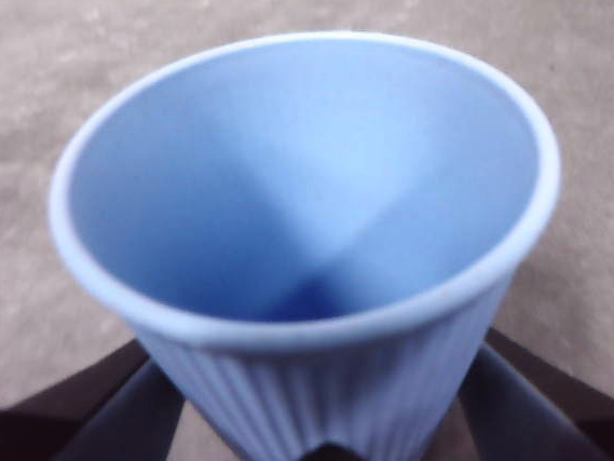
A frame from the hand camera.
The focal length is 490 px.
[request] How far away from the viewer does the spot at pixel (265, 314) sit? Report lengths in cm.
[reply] approximately 14.2 cm
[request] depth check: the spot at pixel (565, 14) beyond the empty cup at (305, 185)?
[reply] yes
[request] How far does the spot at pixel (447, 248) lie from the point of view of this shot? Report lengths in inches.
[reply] approximately 4.2 in
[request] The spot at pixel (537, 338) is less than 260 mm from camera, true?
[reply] yes
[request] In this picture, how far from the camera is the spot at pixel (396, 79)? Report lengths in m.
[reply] approximately 0.101 m
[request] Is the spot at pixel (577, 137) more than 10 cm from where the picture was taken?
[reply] yes
